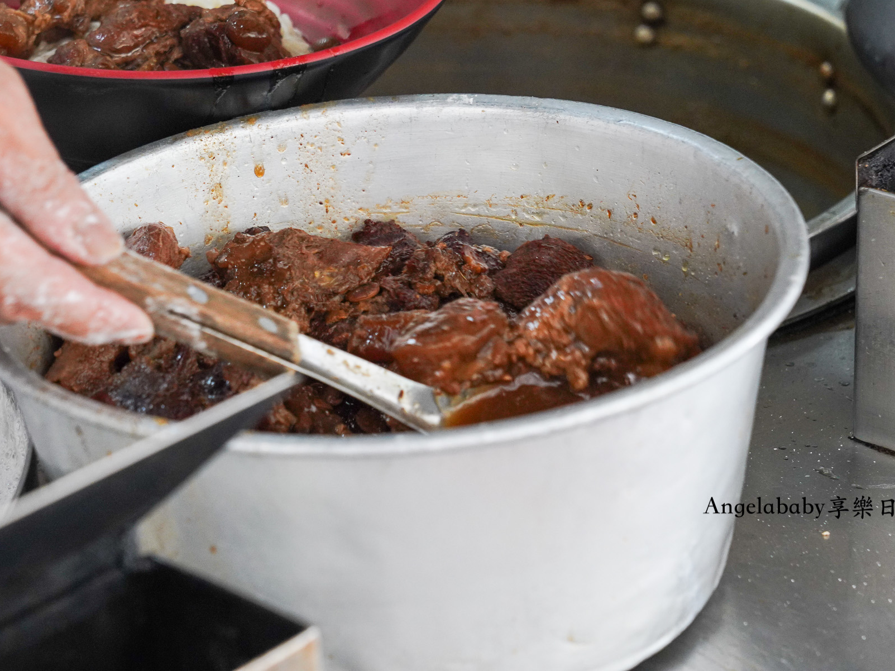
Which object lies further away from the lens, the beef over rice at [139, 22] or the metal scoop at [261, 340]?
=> beef over rice
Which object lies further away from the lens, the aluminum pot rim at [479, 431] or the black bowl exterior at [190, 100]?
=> black bowl exterior
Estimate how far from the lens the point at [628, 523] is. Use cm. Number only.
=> 47.0
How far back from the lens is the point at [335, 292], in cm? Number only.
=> 59.8
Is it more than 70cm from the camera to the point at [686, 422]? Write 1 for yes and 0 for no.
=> 0
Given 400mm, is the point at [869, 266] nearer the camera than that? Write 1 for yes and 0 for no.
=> 0
